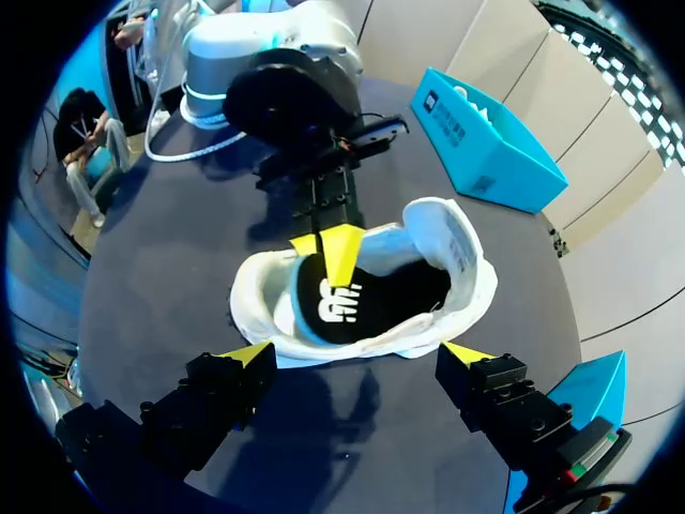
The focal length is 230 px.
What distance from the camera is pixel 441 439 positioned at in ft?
0.636

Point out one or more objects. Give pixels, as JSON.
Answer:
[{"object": "dark insole", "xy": [337, 301]}]

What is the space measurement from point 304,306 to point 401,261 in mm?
95

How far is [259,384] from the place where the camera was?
8.2cm

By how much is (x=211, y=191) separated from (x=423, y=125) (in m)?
0.490

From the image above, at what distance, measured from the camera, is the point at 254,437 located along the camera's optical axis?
6.18 inches

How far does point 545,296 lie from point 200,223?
60.4 cm

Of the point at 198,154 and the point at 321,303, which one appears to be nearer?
the point at 321,303

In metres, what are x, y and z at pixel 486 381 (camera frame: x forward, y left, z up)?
(0.062, -0.045, -0.041)

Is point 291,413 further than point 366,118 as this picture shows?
No

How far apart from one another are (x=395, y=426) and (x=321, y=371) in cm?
10.3

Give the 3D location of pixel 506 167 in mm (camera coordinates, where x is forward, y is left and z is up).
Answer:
(310, -265, 170)

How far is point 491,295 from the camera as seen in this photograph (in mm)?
233

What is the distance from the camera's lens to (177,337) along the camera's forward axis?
176 millimetres

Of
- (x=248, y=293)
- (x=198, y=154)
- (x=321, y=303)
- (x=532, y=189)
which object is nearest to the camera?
(x=248, y=293)

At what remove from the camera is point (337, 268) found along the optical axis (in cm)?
13.8

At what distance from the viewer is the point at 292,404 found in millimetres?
184

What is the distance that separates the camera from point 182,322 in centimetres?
18.5
